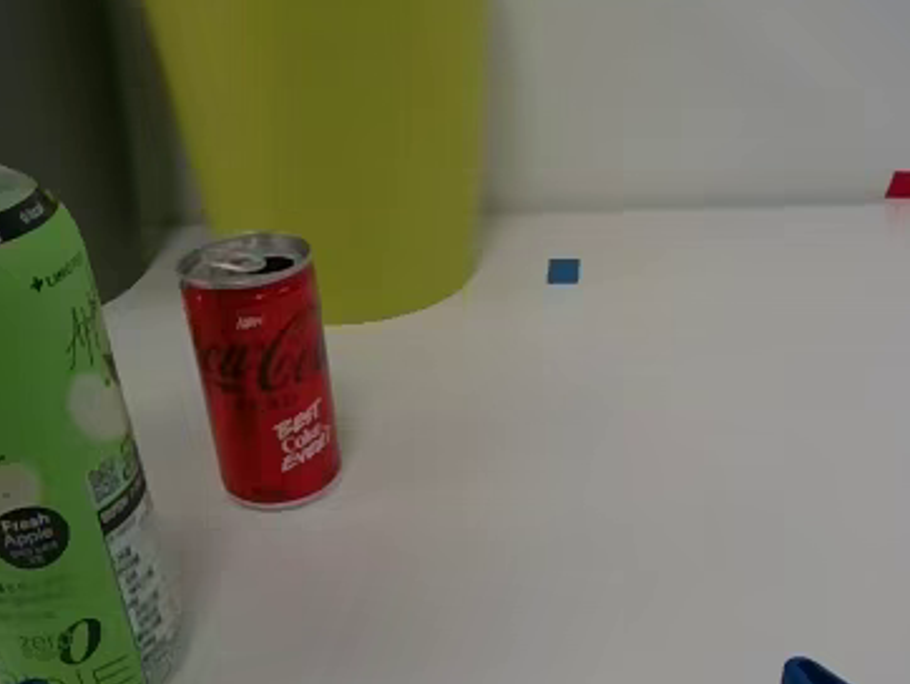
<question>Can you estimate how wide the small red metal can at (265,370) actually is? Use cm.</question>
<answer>I'd put it at 5.0 cm.</answer>
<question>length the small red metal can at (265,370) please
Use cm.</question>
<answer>It's about 10.9 cm long.</answer>
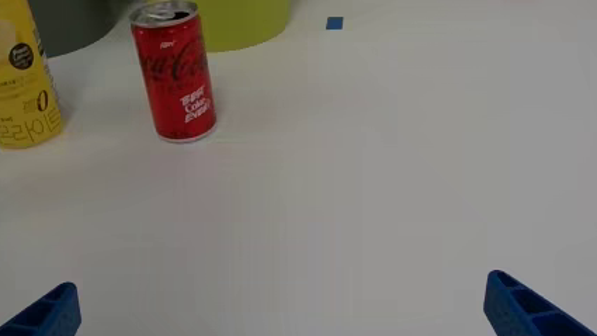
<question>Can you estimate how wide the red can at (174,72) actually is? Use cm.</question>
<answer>I'd put it at 5.0 cm.</answer>
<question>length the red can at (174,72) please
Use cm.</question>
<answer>It's about 11.2 cm long.</answer>
